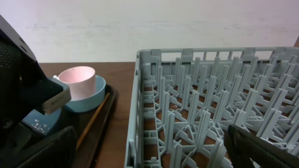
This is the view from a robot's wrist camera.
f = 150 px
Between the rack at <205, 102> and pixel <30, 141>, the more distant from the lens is the rack at <205, 102>.
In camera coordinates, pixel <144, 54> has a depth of 0.433 meters.
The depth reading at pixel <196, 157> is 0.248 meters.
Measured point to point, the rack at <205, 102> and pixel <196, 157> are 0.130 meters apart.
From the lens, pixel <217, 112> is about 0.289 meters away.
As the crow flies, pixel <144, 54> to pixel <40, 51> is 0.454 meters.
